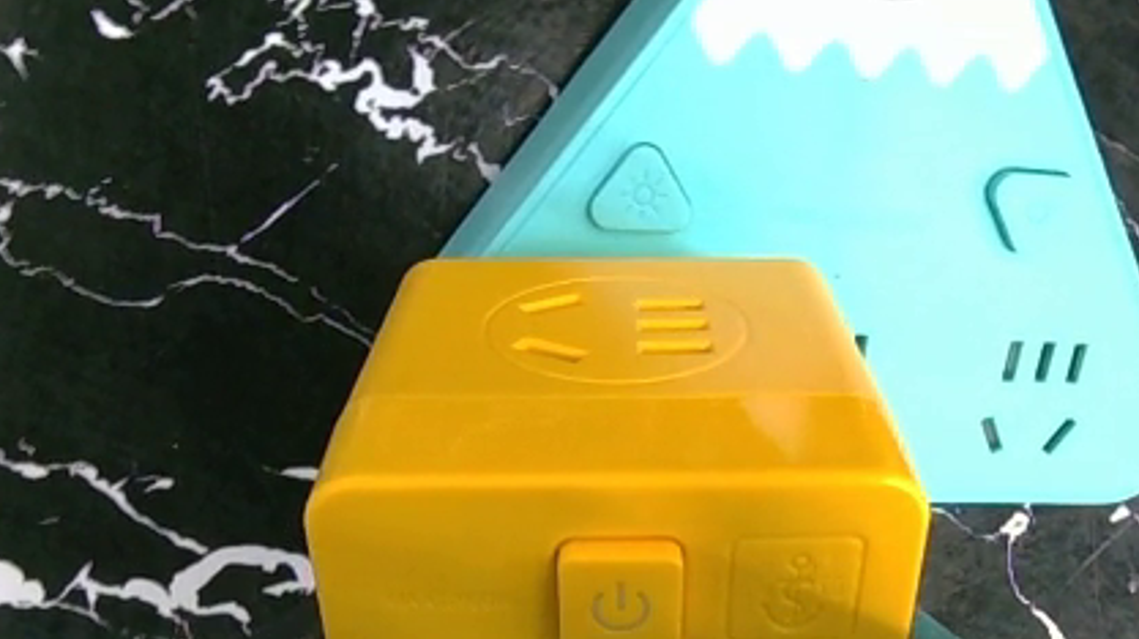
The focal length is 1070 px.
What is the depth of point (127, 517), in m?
0.201
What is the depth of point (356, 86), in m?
0.192
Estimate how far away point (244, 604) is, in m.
0.209
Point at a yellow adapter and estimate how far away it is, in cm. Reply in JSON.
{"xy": [621, 506], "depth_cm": 9.7}
